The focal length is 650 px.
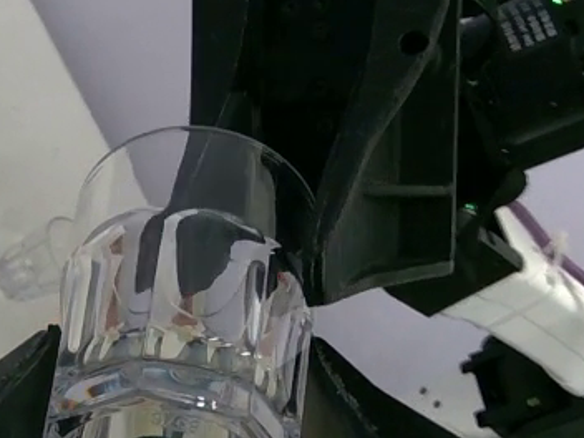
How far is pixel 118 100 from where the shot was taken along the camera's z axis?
33.25 inches

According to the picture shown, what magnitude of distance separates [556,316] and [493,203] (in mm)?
123

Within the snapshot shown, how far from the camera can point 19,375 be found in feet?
0.343

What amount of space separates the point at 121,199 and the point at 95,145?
69.3 cm

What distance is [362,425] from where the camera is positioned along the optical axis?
0.301 ft

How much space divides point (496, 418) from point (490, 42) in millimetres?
344

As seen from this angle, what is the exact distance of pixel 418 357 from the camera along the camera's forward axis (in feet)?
2.952

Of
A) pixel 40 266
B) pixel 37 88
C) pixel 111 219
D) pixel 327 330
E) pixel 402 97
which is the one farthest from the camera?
pixel 327 330

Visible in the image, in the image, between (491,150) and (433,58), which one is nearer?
(433,58)

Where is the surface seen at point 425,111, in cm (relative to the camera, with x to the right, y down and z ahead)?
(3.8, -3.0, 19.6)

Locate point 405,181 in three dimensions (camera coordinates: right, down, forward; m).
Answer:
(0.032, -0.010, 0.194)

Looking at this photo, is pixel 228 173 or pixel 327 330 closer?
pixel 228 173

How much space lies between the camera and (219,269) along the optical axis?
12.1 centimetres

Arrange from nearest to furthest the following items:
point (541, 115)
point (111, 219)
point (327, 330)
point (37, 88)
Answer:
point (111, 219) < point (541, 115) < point (37, 88) < point (327, 330)

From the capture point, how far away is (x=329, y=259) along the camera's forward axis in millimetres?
135

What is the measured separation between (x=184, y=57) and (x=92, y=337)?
2.440 feet

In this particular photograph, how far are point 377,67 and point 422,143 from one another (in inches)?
1.29

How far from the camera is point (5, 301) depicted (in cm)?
53.8

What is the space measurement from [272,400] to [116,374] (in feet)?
0.095

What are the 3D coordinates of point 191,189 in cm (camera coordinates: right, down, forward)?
(-2.1, -0.6, 13.2)

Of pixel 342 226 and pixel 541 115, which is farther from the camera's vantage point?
pixel 541 115

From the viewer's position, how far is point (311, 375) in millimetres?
128

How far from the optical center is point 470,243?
327 mm
